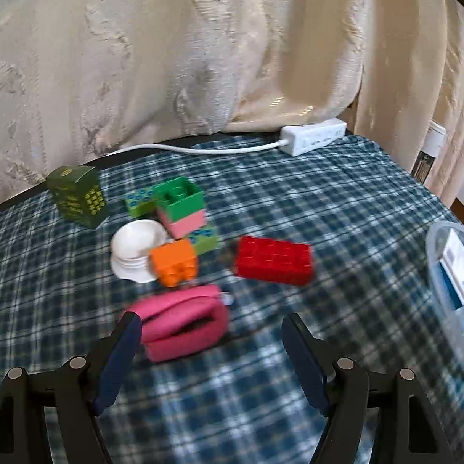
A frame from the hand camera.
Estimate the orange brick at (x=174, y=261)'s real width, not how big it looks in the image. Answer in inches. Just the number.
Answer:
1.3
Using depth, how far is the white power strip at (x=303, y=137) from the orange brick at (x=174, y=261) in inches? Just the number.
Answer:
11.7
